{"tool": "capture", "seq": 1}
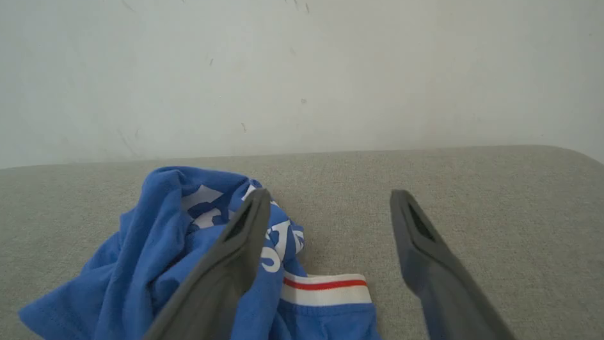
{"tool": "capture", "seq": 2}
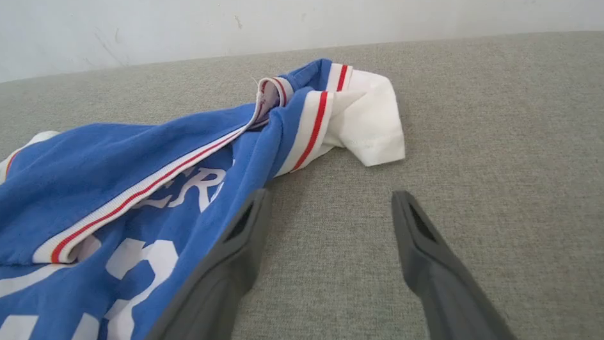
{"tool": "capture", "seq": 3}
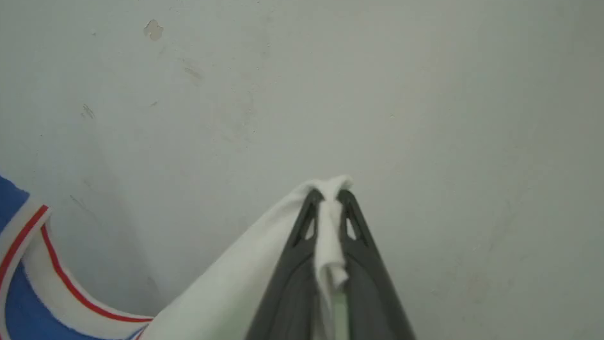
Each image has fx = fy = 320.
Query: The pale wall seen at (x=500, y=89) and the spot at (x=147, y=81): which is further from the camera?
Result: spot at (x=147, y=81)
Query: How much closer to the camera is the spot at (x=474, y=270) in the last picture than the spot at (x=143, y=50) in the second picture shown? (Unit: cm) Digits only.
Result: 31.9
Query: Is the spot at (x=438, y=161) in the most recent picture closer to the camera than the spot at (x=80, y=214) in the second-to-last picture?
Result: No
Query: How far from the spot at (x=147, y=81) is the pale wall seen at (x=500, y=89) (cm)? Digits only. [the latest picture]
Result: 28.9
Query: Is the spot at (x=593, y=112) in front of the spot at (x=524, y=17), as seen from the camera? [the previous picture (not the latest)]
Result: Yes
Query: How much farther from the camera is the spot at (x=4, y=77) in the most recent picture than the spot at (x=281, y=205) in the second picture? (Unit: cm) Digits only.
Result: 8.8
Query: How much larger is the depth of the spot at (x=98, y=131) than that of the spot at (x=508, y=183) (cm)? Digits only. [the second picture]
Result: 4.4
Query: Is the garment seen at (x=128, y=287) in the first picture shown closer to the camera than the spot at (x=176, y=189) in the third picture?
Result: Yes
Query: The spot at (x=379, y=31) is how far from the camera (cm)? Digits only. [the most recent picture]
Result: 24.7
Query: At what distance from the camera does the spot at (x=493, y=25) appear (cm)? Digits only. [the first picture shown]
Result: 44.9
